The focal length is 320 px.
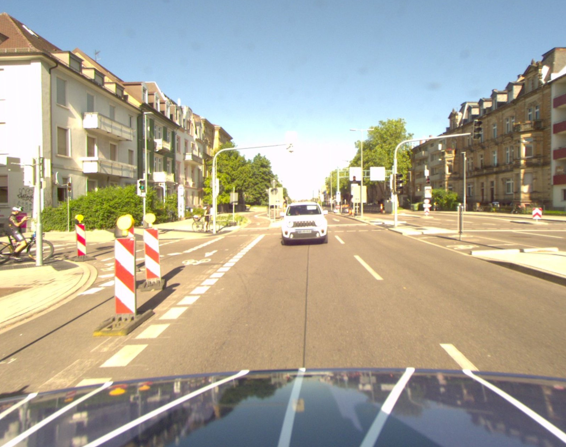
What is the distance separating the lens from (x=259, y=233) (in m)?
19.7

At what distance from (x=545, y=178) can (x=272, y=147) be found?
32.9m

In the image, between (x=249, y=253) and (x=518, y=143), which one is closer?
(x=249, y=253)

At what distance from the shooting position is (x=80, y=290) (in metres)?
7.39

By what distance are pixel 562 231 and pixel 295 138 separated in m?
16.0

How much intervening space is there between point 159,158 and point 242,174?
18.7 meters

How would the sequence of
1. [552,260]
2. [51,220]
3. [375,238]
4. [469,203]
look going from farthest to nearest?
[469,203]
[51,220]
[375,238]
[552,260]

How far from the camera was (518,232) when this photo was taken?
15793 mm

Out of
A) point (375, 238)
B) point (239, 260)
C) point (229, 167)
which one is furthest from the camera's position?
point (229, 167)

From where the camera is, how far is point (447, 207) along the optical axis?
51.2 m

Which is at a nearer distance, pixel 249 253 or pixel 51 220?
pixel 249 253

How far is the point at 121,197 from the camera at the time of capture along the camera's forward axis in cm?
2417

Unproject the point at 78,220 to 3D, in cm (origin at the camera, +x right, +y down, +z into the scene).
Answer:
(-1323, -22, 2187)

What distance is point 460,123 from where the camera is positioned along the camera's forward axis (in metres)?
52.4

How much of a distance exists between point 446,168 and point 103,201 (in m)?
51.7

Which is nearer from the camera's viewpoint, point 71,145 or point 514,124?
point 71,145

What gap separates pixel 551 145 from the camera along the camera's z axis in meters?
32.7

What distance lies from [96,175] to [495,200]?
47386mm

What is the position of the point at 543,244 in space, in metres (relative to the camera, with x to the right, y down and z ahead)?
(9.73, 0.79, 11.43)

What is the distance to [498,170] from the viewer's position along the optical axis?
139 ft

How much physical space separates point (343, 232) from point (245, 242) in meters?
6.06

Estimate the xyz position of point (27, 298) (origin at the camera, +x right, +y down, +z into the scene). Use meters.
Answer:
(-5.00, 1.46, 6.74)

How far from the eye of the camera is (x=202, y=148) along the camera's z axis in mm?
55392
